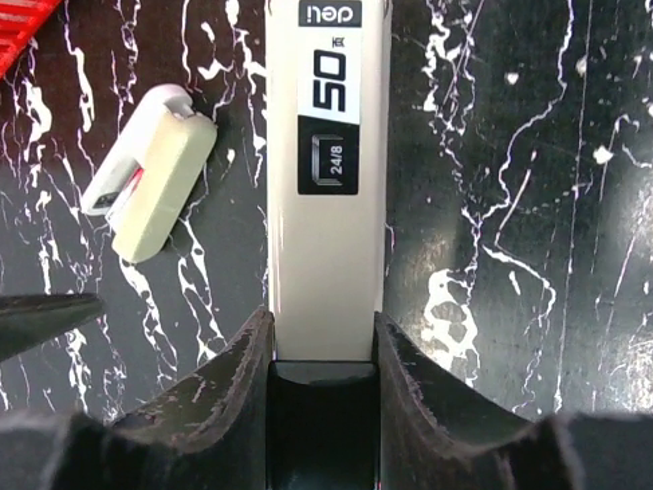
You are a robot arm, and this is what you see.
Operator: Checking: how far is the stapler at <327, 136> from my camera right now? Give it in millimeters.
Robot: 127 mm
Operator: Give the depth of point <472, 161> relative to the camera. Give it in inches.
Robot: 9.3 in
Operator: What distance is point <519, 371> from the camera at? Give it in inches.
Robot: 9.6 in
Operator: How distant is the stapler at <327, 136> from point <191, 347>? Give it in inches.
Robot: 10.1 in
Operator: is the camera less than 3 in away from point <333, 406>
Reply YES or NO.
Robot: NO
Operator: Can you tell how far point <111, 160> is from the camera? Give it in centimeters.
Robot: 30.8 cm
